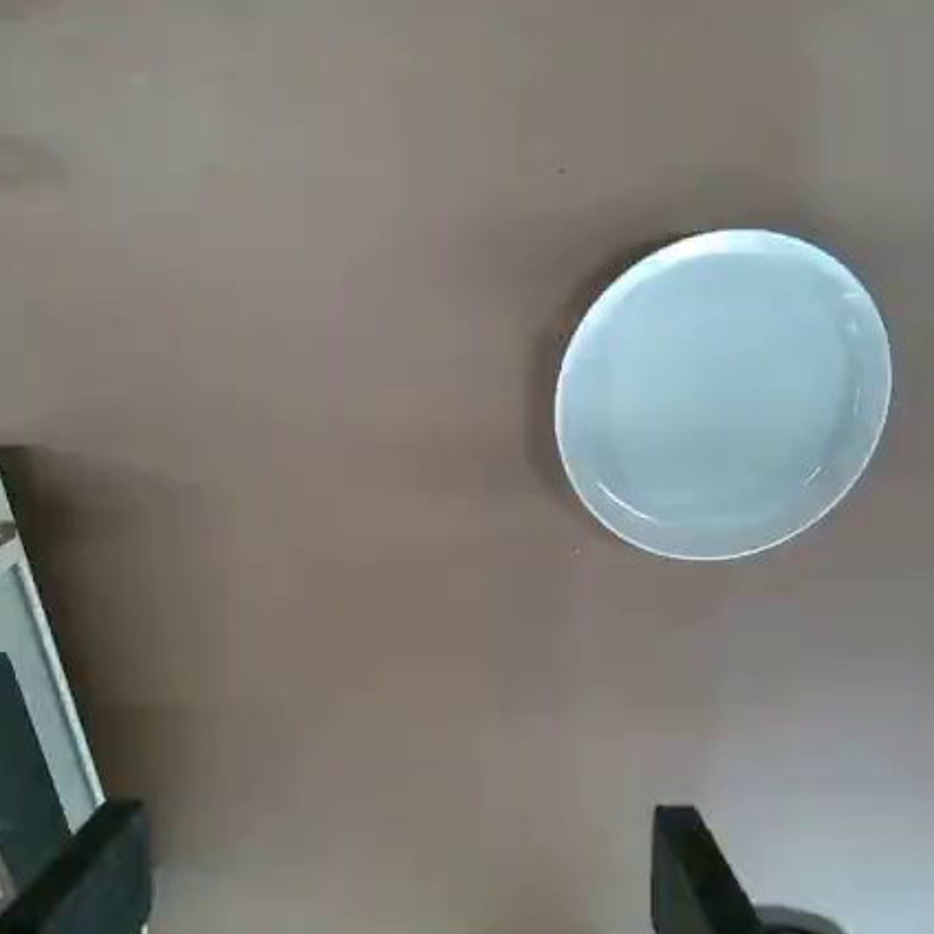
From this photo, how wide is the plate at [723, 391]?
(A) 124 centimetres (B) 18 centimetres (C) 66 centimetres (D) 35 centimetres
(B)
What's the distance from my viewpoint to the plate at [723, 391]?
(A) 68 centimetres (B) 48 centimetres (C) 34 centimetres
(B)
